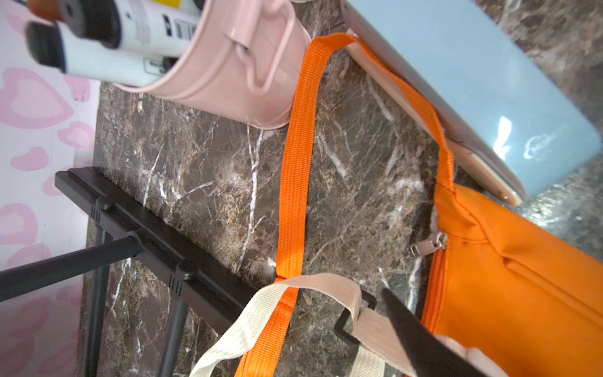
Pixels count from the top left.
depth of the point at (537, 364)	4.0 inches
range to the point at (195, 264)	7.6 inches
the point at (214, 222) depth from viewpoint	8.2 inches
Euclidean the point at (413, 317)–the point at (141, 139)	11.6 inches
